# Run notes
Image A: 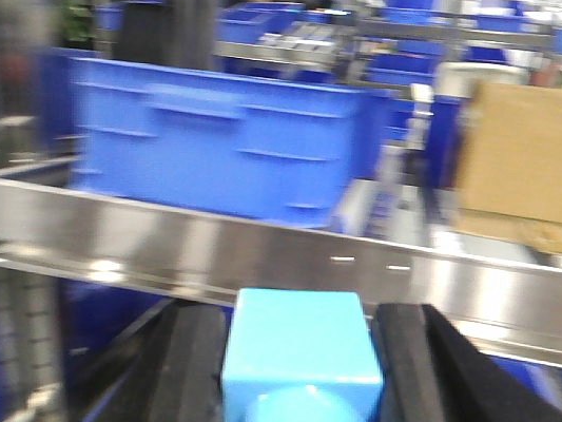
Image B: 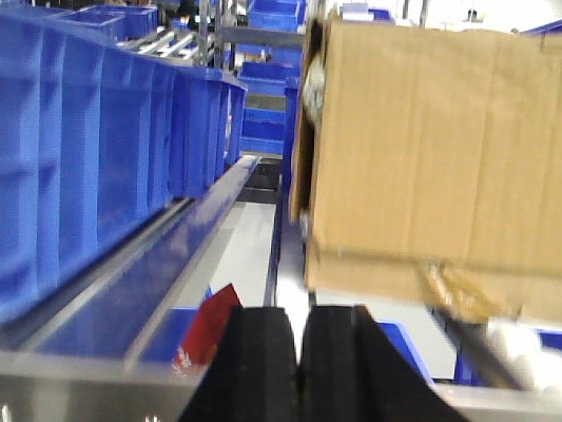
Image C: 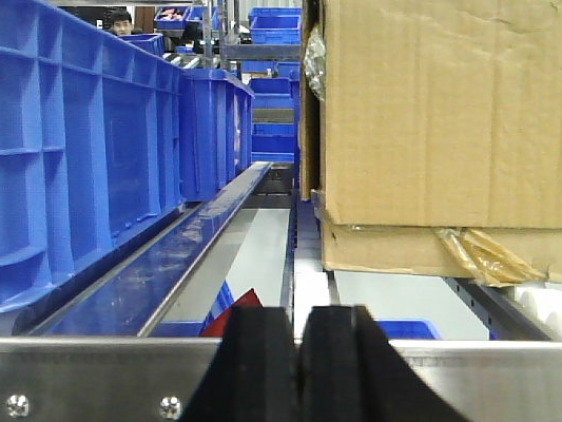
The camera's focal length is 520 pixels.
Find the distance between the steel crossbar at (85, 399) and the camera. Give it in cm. 18.1 cm
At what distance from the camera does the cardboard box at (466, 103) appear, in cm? 32.7 cm
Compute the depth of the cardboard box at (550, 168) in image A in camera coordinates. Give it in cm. 60.1 cm
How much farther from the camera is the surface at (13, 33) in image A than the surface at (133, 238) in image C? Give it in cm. 20.7 cm
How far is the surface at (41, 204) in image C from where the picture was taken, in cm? 28.9 cm
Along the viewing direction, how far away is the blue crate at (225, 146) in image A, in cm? 58.1 cm
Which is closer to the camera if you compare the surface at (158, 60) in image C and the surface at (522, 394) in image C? the surface at (522, 394) in image C
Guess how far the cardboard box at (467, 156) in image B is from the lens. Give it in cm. 33.6 cm
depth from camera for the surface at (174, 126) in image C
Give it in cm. 60.4 cm
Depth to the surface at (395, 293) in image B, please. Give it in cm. 37.1 cm
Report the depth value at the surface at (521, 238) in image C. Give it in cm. 33.8 cm
